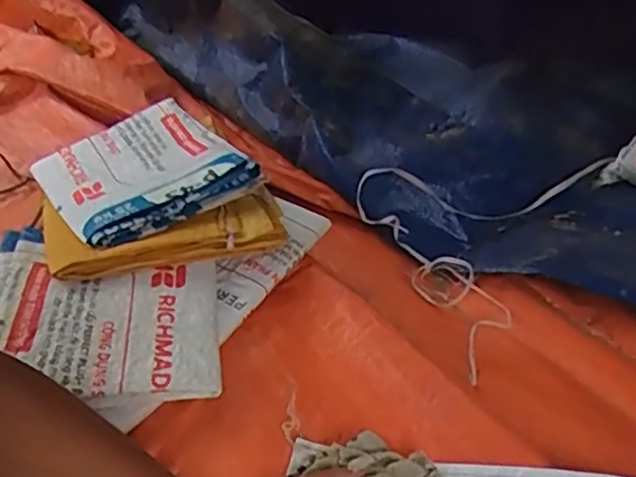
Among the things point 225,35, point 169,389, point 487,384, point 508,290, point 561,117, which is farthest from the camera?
point 225,35

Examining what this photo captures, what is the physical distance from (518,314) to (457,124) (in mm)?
322

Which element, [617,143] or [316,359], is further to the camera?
[617,143]

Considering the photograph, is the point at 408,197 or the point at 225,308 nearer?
the point at 225,308

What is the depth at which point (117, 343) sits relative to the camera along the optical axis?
2.155 ft

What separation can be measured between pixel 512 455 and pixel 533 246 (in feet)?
1.041

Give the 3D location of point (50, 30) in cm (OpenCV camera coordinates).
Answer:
(-46.8, -36.4, 118.7)

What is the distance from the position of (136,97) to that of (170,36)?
224 mm

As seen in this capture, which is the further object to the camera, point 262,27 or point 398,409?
point 262,27

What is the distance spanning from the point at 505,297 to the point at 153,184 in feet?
1.449

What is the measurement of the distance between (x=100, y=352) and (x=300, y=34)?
60.4 centimetres

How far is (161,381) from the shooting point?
0.637m

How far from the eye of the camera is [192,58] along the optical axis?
1.136m

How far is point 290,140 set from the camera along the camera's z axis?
3.315 ft

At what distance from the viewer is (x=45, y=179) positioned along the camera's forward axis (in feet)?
2.828

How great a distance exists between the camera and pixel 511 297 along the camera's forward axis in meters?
0.819

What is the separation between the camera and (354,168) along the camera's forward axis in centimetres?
91.5

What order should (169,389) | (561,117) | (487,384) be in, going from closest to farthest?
(169,389) → (487,384) → (561,117)

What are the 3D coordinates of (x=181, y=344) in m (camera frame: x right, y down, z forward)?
(-0.135, 0.105, 0.671)

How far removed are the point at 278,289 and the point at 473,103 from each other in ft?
1.424

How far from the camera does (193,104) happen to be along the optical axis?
40.63 inches

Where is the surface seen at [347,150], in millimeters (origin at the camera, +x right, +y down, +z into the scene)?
(41, -121, 936)

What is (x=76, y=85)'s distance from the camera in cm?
103.3
